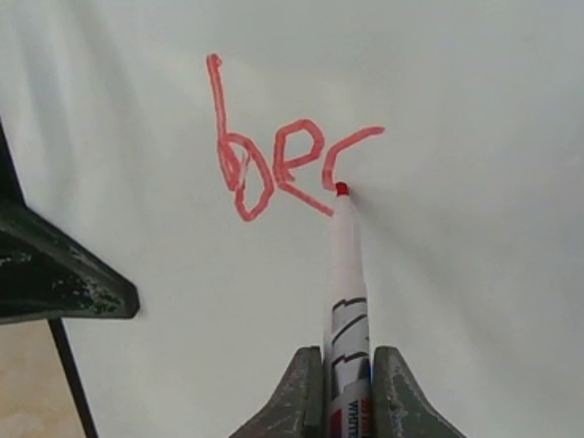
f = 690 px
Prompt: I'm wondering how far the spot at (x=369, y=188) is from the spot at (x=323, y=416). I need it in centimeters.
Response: 8.8 centimeters

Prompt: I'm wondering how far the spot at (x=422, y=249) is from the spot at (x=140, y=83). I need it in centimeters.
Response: 8.6 centimeters

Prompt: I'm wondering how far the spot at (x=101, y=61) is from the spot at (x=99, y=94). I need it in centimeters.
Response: 1.0 centimeters

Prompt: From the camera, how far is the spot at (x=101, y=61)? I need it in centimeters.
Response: 18.8 centimeters

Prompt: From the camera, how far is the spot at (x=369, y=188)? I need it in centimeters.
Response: 17.8 centimeters

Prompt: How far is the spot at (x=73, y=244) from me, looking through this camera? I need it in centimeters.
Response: 23.0 centimeters

